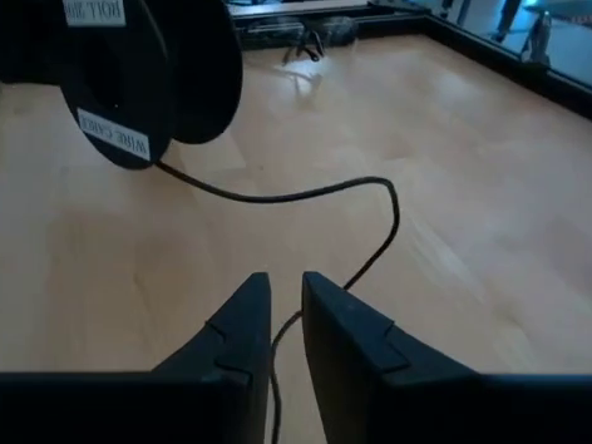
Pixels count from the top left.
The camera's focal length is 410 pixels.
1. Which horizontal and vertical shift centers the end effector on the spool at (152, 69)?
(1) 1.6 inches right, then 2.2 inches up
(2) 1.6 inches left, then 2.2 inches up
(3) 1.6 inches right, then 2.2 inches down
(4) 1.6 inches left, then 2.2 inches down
(2)
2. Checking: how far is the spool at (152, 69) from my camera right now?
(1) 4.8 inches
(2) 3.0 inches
(1)
